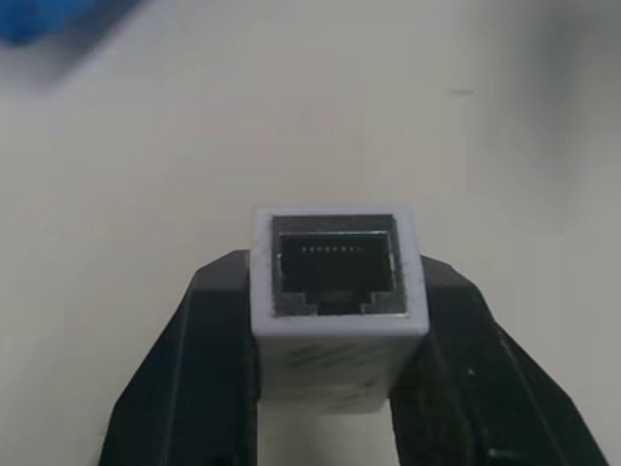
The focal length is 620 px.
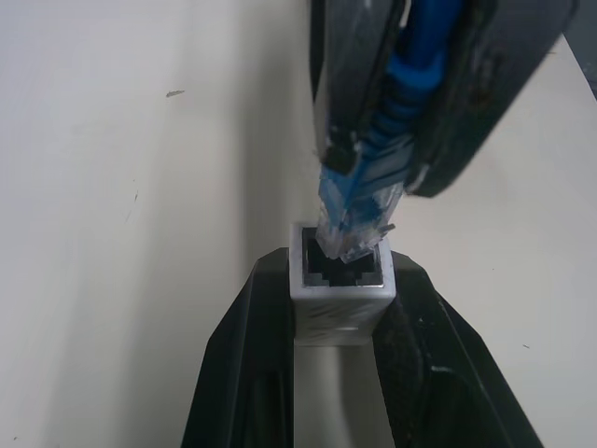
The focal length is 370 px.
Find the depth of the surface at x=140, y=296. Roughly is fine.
10 centimetres
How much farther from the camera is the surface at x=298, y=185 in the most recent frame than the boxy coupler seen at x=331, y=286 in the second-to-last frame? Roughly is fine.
5 centimetres
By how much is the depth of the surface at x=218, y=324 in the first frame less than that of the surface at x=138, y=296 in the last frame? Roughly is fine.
3 centimetres
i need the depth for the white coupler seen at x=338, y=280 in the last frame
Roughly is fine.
7 centimetres
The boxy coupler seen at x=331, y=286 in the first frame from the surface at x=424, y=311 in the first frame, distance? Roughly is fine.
1 centimetre
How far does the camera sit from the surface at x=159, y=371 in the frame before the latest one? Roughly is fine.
7 centimetres
